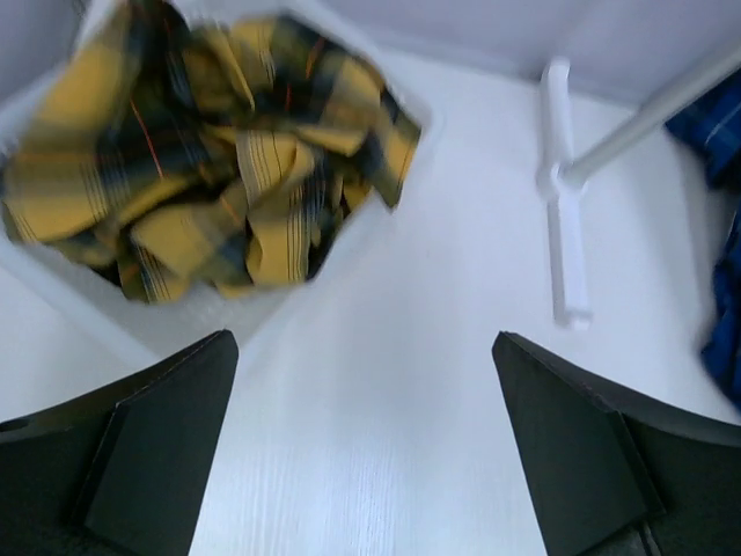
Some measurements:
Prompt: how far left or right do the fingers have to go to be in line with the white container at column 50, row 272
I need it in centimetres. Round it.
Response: Should be 22 cm left.

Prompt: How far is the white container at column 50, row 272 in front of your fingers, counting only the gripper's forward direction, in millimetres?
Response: 118 mm more.

